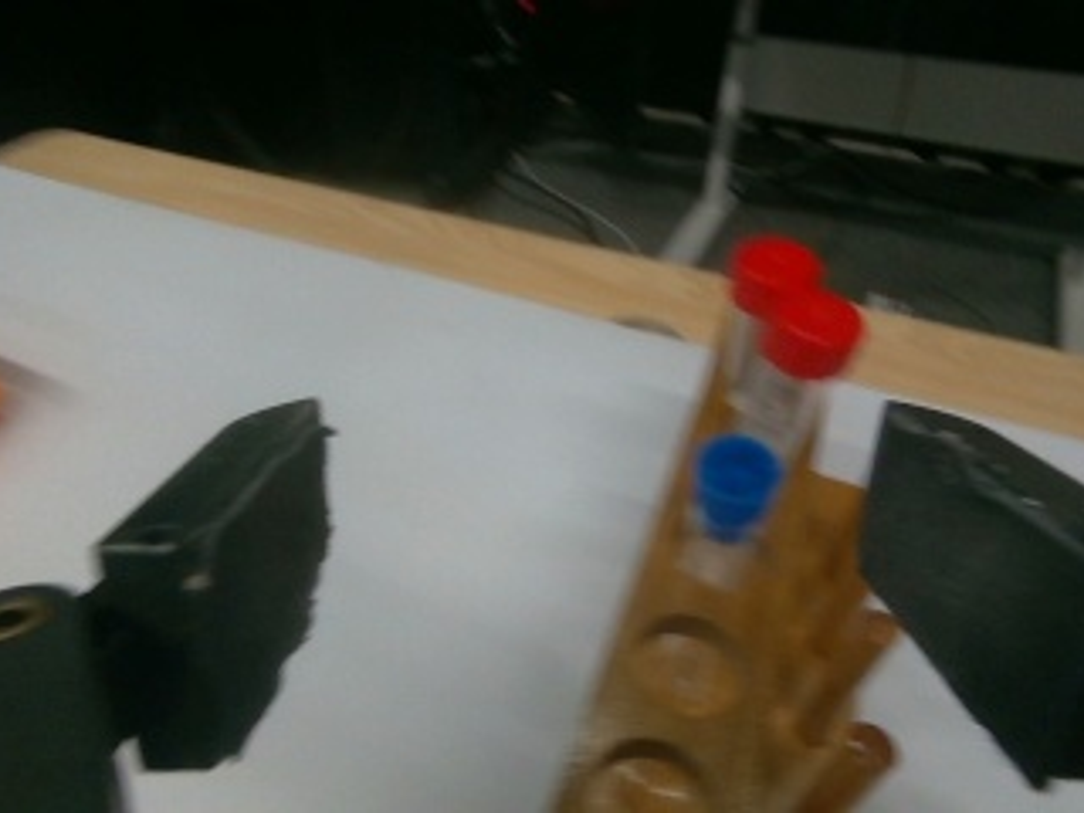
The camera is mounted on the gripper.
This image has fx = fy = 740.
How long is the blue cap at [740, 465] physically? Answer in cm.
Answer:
Approximately 2.2 centimeters.
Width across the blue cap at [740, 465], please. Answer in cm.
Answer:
1.5 centimeters, roughly.
